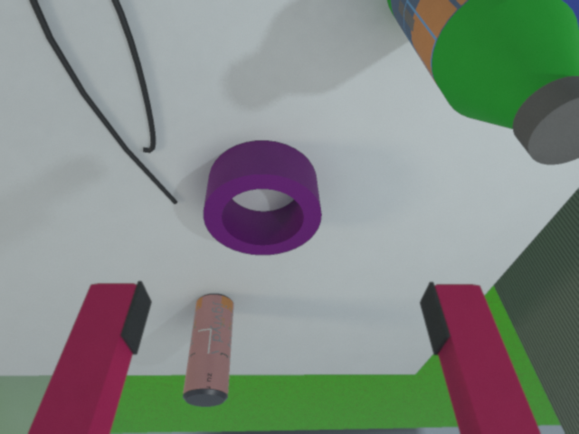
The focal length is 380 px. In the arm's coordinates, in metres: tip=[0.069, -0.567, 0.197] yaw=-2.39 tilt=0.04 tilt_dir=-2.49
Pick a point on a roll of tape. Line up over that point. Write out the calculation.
Roll of tape: pixel (268, 174)
Going straight down, the gripper lands at: (274, 21)
Offset right in the image ≈ -0.008 m
Offset up in the image ≈ -0.102 m
Image right, in the arm's axes = (cos(yaw), sin(yaw)) = (cos(-2.39), sin(-2.39)) = (-0.731, -0.683)
Image up, in the arm's axes = (-sin(yaw), cos(yaw)) = (0.683, -0.731)
Move = offset right × image right + offset up × image up = -0.008 × (-0.731, -0.683) + (-0.102) × (0.683, -0.731) = (-0.064, 0.080) m
Target = tip + move = (0.069, -0.567) + (-0.064, 0.080) = (0.005, -0.487) m
Length of the move = √((-0.064)² + 0.080²) = 0.102 m
Lined up before moving (within 0.02 m)? 0.102 ≥ 0.02, so no
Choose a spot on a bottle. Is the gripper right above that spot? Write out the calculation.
Bottle: pixel (504, 65)
Going straight down, the gripper lands at: (274, 21)
Offset right in the image ≈ 0.089 m
Offset up in the image ≈ 0.034 m, after correcting for the viewing angle (in raw pixels, the point is below the landing spot)
Image right, in the arm's axes = (cos(yaw), sin(yaw)) = (cos(-2.39), sin(-2.39)) = (-0.731, -0.683)
Image up, in the arm's axes = (-sin(yaw), cos(yaw)) = (0.683, -0.731)
Move = offset right × image right + offset up × image up = 0.089 × (-0.731, -0.683) + 0.034 × (0.683, -0.731) = (-0.042, -0.086) m
Target = tip + move = (0.069, -0.567) + (-0.042, -0.086) = (0.027, -0.653) m
Length of the move = √((-0.042)² + (-0.086)²) = 0.096 m
Lined up (within 0.02 m)? 0.096 ≥ 0.02, so no
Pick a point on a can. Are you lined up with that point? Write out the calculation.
Can: pixel (210, 352)
Going straight down, the gripper lands at: (274, 21)
Offset right in the image ≈ -0.088 m
Offset up in the image ≈ -0.352 m
Image right, in the arm's axes = (cos(yaw), sin(yaw)) = (cos(-2.39), sin(-2.39)) = (-0.731, -0.683)
Image up, in the arm's axes = (-sin(yaw), cos(yaw)) = (0.683, -0.731)
Move = offset right × image right + offset up × image up = -0.088 × (-0.731, -0.683) + (-0.352) × (0.683, -0.731) = (-0.176, 0.317) m
Target = tip + move = (0.069, -0.567) + (-0.176, 0.317) = (-0.107, -0.250) m
Length of the move = √((-0.176)² + 0.317²) = 0.363 m
Lined up (within 0.02 m)? 0.363 ≥ 0.02, so no
